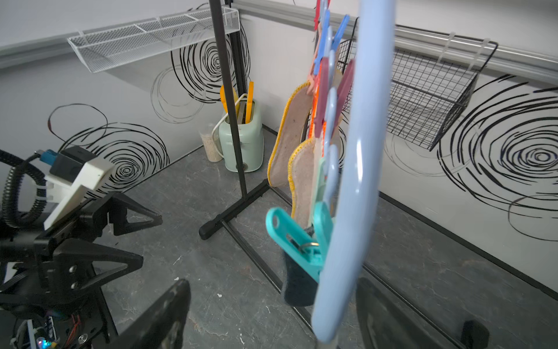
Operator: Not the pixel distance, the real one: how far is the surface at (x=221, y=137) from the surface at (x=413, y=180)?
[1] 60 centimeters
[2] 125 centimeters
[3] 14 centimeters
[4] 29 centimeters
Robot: 1
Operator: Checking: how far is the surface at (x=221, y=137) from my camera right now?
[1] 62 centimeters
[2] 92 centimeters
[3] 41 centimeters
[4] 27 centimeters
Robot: 1
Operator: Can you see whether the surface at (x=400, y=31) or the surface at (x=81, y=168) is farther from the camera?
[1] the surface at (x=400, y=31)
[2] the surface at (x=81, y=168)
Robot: 1
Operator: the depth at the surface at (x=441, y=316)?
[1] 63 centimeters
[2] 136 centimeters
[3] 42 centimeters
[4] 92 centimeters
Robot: 3
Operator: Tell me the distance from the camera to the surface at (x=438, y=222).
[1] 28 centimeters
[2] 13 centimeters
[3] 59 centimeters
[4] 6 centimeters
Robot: 3
